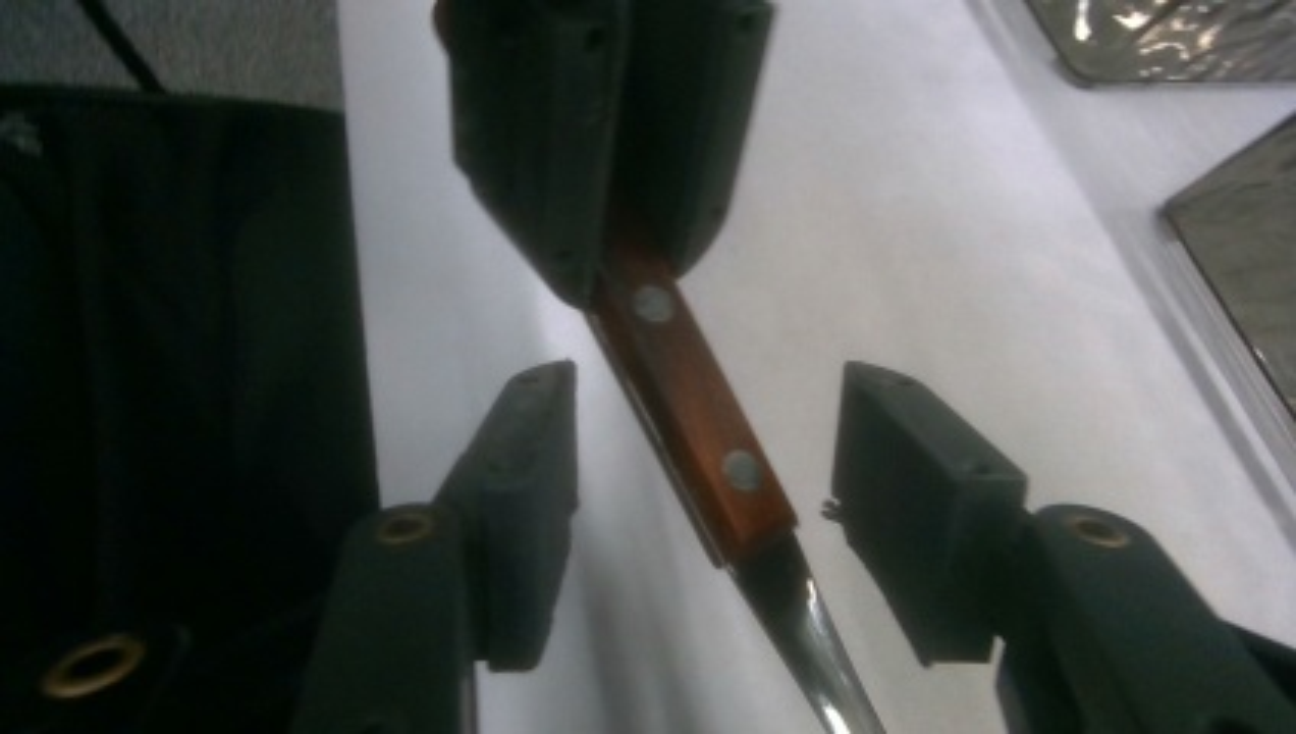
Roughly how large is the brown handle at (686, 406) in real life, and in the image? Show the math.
Physical span ~ 4.5 cm
Edges: (609, 254), (757, 546)
Span in the image = sqrt((757 - 609)**2 + (546 - 254)**2) = 327 px
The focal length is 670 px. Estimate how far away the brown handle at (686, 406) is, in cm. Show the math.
Distance from the camera = focal length * physical span / span in the image = 670 * 4.5 / 327 = 9.2 cm
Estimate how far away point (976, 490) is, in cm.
6.4
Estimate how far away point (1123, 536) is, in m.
0.061
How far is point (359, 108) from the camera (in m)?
0.158
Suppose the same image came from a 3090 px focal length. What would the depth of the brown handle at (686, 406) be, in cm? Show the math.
Distance from the camera = focal length * physical span / span in the image = 3090 * 4.5 / 327 = 42.5 cm
